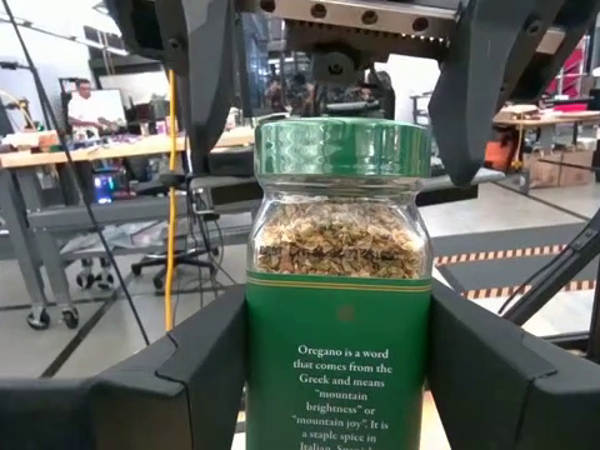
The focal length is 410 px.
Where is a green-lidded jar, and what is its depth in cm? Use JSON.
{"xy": [340, 258], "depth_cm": 8.6}
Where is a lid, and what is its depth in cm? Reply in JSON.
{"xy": [321, 145], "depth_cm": 8.4}
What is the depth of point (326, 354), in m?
0.087
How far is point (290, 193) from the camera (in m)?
0.091
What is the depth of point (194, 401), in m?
0.062
